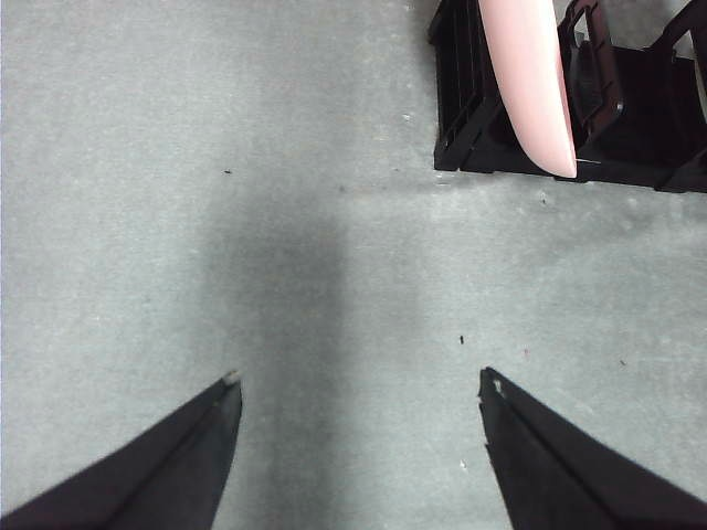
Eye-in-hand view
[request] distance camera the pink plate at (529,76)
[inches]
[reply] About 8.7 inches.
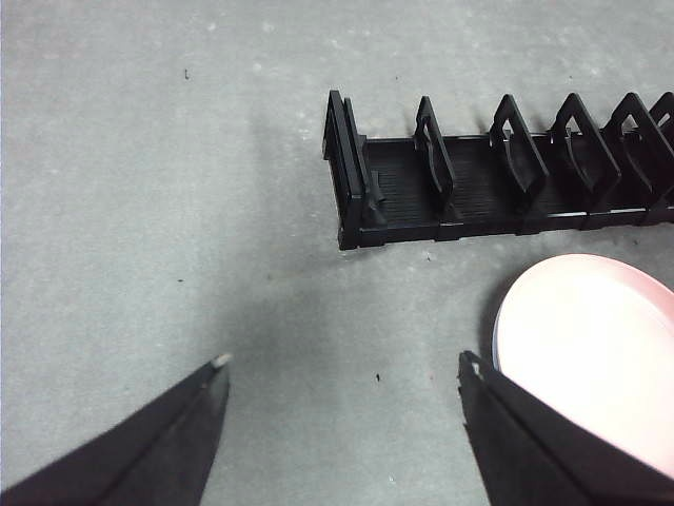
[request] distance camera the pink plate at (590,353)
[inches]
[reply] About 15.8 inches.
